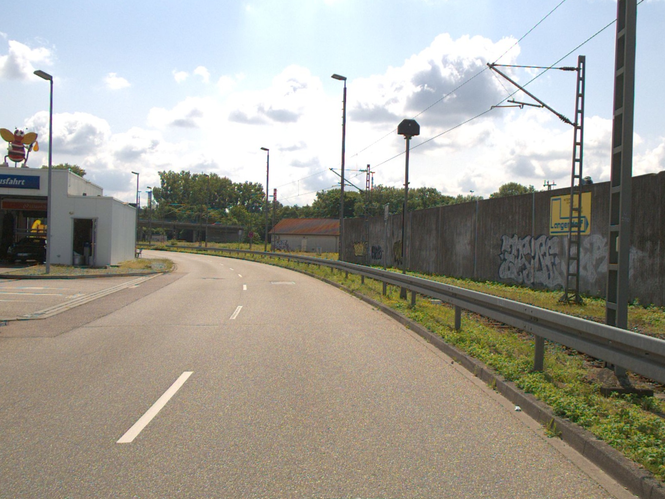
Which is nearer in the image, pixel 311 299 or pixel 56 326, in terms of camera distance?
pixel 56 326

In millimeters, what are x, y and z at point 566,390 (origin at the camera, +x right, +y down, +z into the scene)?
(2319, 1330, 6746)

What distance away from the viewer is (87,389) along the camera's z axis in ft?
24.3

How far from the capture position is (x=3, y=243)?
3889 cm

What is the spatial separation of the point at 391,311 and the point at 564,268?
13993 mm

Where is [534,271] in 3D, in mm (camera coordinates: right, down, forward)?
(8719, 898, 29367)

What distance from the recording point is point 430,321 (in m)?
12.8

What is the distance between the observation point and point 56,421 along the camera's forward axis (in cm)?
601

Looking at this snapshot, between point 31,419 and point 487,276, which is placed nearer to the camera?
point 31,419

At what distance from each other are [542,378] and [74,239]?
99.9ft

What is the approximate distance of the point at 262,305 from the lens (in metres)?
17.4

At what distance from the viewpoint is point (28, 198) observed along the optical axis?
110 ft

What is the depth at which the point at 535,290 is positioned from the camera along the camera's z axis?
28.5 meters

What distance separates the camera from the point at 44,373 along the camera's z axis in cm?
827

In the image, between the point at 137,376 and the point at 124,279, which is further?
the point at 124,279

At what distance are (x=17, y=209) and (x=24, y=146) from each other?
206 inches

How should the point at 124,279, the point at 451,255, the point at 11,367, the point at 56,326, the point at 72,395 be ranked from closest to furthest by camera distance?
the point at 72,395, the point at 11,367, the point at 56,326, the point at 124,279, the point at 451,255

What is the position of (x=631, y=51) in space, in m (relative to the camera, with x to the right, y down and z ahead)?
(3.14, -1.99, 7.13)

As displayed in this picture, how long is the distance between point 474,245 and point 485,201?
245 centimetres

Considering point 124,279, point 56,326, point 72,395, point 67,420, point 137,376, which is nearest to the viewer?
point 67,420

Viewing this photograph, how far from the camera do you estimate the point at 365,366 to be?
868 cm

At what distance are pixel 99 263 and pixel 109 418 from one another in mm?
29344

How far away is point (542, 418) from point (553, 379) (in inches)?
48.1
